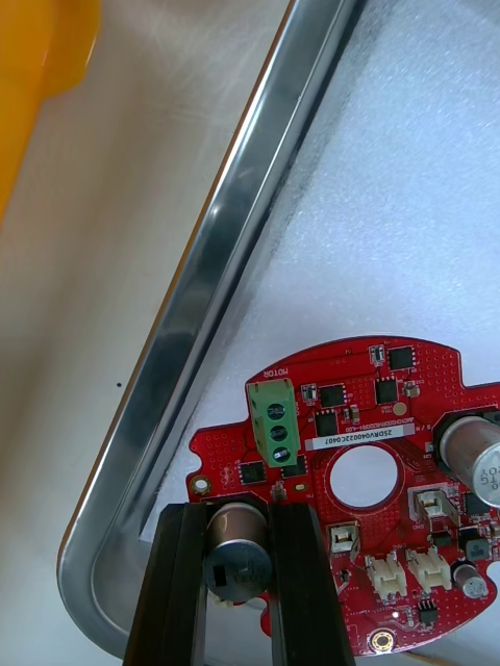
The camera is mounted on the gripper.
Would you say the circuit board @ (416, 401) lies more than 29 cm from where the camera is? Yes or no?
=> no
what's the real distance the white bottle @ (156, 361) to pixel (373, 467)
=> not in view
